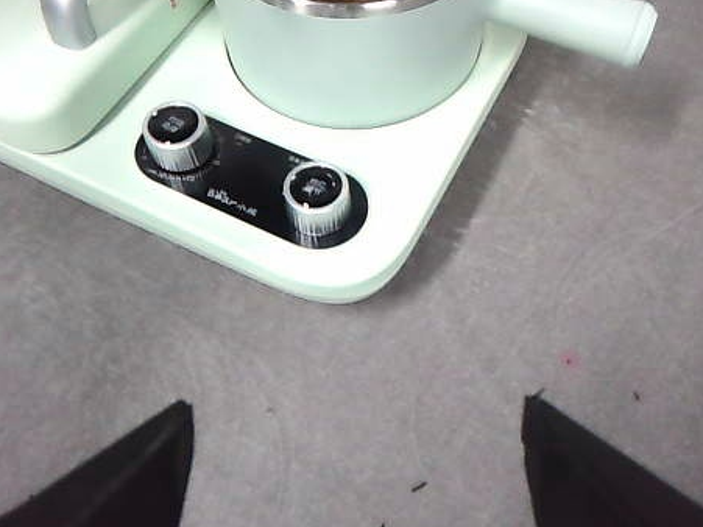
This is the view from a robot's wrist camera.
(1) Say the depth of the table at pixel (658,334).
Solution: approx. 15.1 inches
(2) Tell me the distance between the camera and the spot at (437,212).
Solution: approx. 16.8 inches
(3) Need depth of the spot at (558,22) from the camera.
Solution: approx. 13.7 inches
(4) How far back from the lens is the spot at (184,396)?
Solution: approx. 14.7 inches
